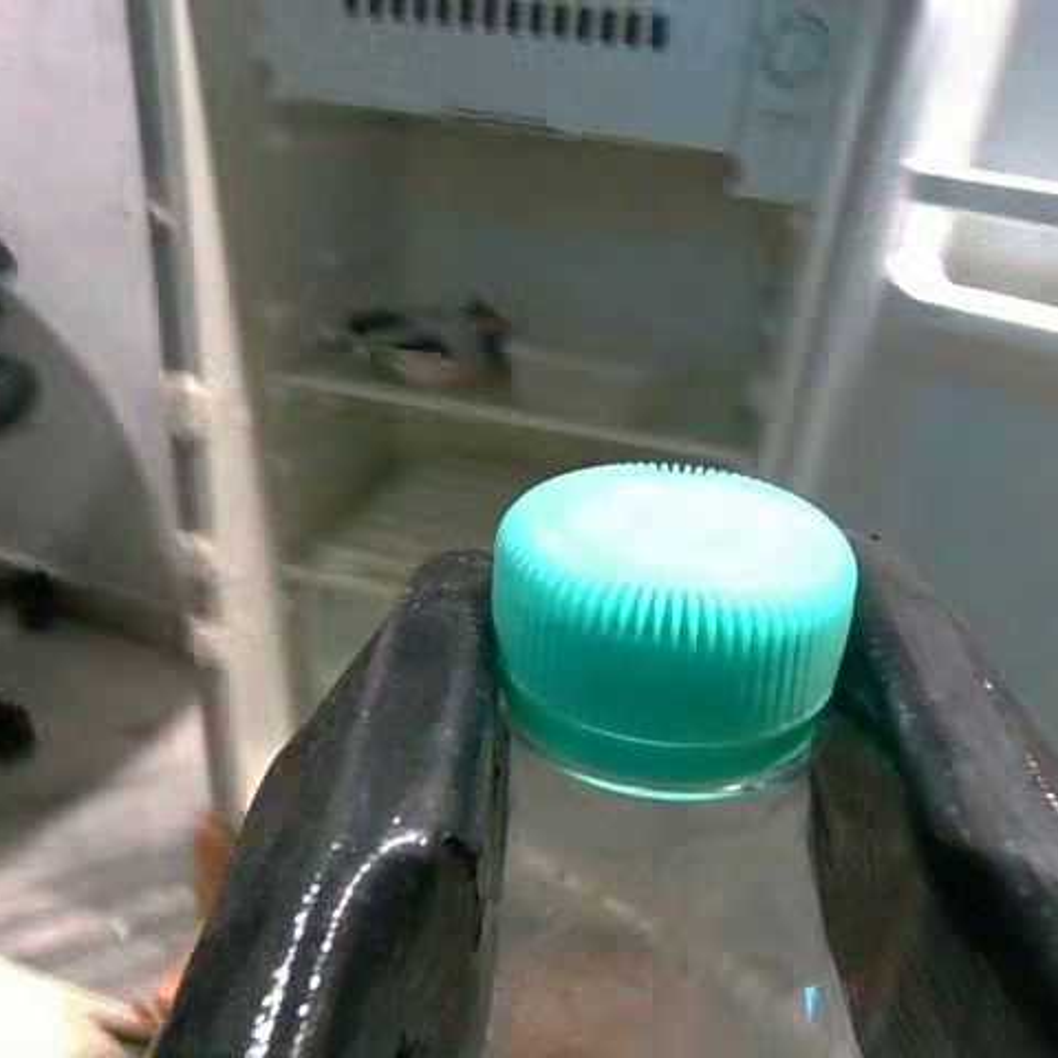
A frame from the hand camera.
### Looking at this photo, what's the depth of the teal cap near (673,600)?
Roughly 6.5 cm from the viewpoint.

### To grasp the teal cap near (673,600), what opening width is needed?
Best guess: 2.8 cm.

